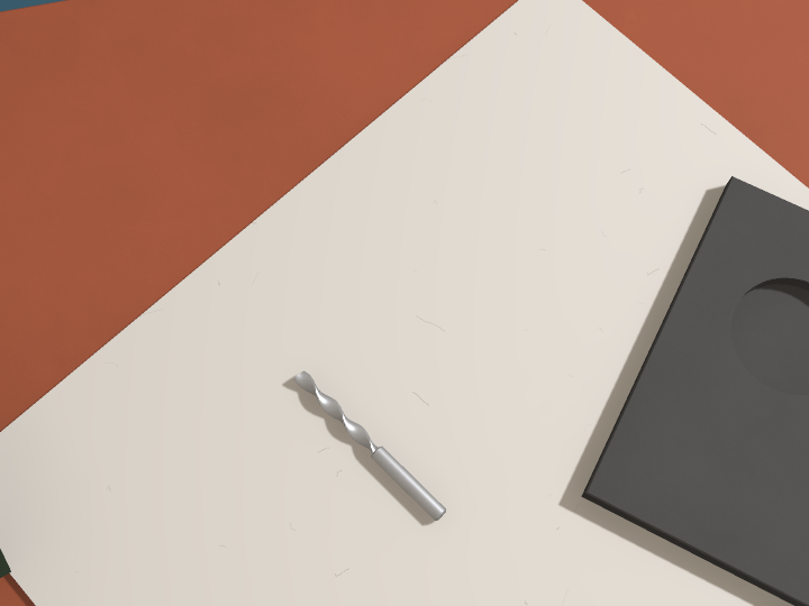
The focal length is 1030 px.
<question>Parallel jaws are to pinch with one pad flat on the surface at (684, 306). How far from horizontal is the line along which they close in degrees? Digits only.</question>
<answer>90</answer>
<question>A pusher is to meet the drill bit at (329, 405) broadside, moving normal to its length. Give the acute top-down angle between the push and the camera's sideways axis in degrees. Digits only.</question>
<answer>46</answer>
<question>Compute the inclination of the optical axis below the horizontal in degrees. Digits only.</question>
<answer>70</answer>
